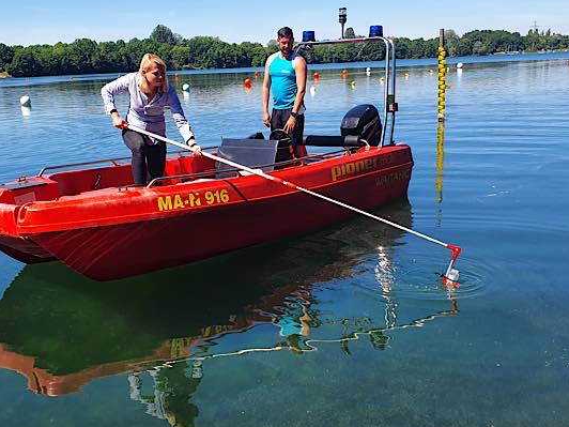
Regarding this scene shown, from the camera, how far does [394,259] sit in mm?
7523

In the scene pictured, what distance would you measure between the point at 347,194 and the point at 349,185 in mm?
131

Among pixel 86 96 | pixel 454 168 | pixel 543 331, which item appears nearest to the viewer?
pixel 543 331

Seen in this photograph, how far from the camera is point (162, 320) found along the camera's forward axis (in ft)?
19.7

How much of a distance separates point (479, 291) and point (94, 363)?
414 cm

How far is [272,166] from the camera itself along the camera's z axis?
25.3 feet

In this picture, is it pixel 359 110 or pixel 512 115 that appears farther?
pixel 512 115

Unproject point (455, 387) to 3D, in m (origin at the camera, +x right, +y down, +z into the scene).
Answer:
(1.37, 1.40, 4.56)

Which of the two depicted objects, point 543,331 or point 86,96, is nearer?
point 543,331

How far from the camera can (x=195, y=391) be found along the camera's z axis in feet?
15.4

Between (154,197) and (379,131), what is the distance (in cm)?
517

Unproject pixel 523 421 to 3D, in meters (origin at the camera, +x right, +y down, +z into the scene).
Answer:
(1.73, 1.50, 4.12)

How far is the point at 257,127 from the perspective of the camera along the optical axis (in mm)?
20671

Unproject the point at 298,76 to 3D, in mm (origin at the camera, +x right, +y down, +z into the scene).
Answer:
(204, -1952, 8149)

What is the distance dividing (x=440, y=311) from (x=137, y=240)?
3281 millimetres

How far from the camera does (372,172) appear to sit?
901cm

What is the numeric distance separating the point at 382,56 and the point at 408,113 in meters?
15.3

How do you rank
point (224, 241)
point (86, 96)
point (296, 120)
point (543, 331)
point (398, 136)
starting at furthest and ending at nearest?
point (86, 96) → point (398, 136) → point (296, 120) → point (224, 241) → point (543, 331)

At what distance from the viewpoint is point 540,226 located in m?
8.49

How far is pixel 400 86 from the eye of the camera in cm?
4251

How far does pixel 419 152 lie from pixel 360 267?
8.58m

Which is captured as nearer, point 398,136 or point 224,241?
point 224,241

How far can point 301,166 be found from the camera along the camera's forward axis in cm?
779
